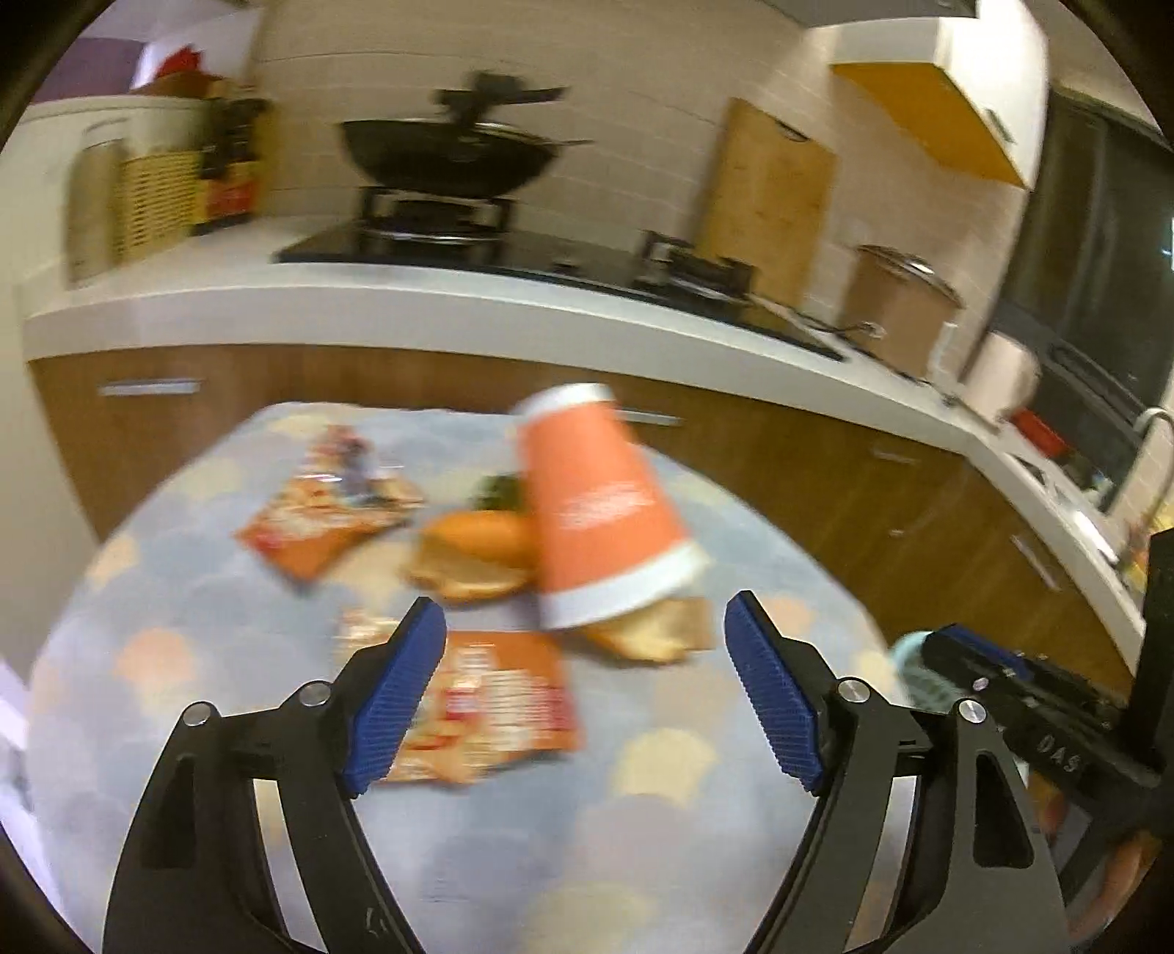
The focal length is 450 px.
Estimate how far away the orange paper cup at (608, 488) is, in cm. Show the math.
Real span ≈ 12.1 cm
Edge pixels: (593, 383), (626, 612)
Span in pixels = √((626 − 593)² + (612 − 383)²) = 231 px
Distance from the camera = focal length × real span ÷ span in pixels = 450 × 12.1 ÷ 231 = 23.6 cm
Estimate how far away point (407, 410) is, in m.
0.354
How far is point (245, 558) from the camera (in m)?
0.202
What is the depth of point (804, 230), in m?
0.853
